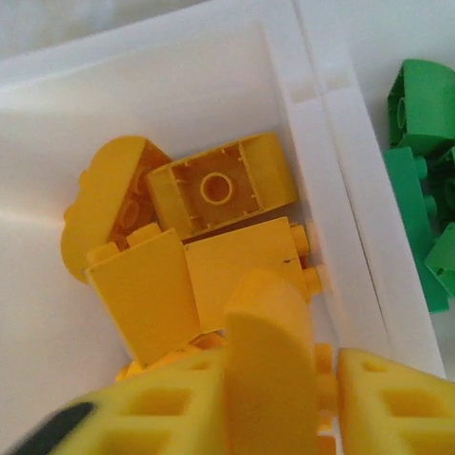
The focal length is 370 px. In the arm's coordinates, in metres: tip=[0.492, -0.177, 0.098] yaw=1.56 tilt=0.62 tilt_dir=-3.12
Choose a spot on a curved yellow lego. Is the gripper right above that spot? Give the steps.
Curved yellow lego: pixel (267, 321)
Going straight down, the gripper lands at: (286, 366)
Error right in the image ≈ -0.003 m
Error up in the image ≈ 0.012 m
Image right, in the arm's axes = (cos(yaw), sin(yaw)) = (cos(1.56), sin(1.56)) = (0.011, 1.000)
Image up, in the arm's axes = (-sin(yaw), cos(yaw)) = (-1.000, 0.011)
Move = error right × image right + error up × image up = -0.003 × (0.011, 1.000) + 0.012 × (-1.000, 0.011) = (-0.012, -0.003) m
New position = tip + move = (0.492, -0.177) + (-0.012, -0.003) = (0.480, -0.180) m
Distance to move = √((-0.012)² + (-0.003)²) = 0.012 m
Lined up (within 0.02 m)? 0.012 < 0.02, so yes
